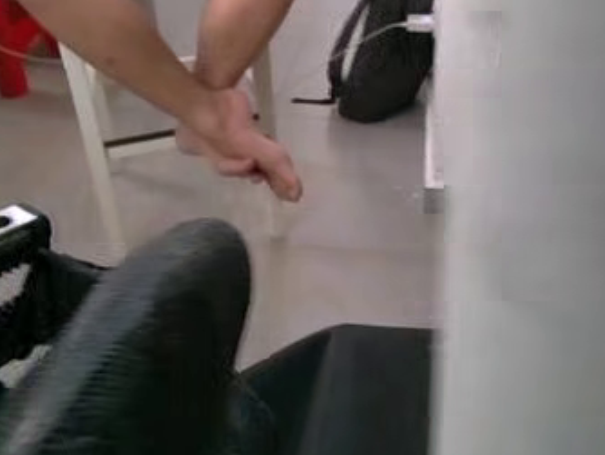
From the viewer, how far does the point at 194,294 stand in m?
0.090

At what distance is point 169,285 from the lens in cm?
9.0

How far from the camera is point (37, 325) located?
8.11 inches

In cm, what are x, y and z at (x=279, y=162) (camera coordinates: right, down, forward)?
(-2.9, -8.9, 101.4)

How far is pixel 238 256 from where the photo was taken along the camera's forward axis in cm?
10.2

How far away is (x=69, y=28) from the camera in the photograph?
36.11 inches

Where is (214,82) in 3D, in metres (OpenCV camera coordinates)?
(-0.116, -0.194, 0.982)

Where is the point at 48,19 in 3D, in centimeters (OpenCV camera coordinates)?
(-31.4, -25.9, 91.6)

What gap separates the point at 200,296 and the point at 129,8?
0.906 meters

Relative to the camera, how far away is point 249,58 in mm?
977

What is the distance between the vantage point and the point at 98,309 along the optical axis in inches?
3.43

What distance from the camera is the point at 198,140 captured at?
3.300 feet

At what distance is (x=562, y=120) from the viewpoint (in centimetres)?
7.4
